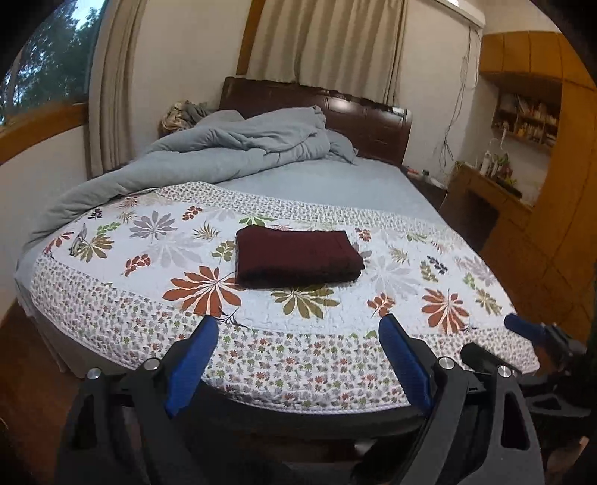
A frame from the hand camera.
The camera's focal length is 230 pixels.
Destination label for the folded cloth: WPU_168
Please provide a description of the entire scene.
A bed with a dark wooden headboard occupies the centre of the room, covered with a leaf-patterned quilt and a rumpled grey-blue duvet, with a folded maroon cloth on top. Curtains hang behind the bed and beside a window on the left, while wooden cabinetry with shelves stands on the right. Black gripper parts with blue fingers are visible in the foreground.
which is nearer, point (x=411, y=304) or point (x=401, y=78)
point (x=411, y=304)
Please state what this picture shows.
The picture shows a bedroom with a large bed on which a folded dark maroon cloth rests, viewed from behind a gripper with blue fingers.
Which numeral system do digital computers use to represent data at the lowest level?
The binary system.
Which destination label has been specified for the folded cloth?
The specified destination label is WPU_168.
Quick one: point (x=125, y=354) nearer the lens than point (x=411, y=81)? Return a boolean.
true
For my depth test, please say which of point (x=309, y=351) and point (x=199, y=127) is the farther object.
point (x=199, y=127)
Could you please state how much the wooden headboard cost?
The price of the headboard cannot be determined from the photo.
Between the rumpled grey-blue duvet at (x=231, y=153) and the floral quilt at (x=112, y=299), which is nearer the lens?
floral quilt
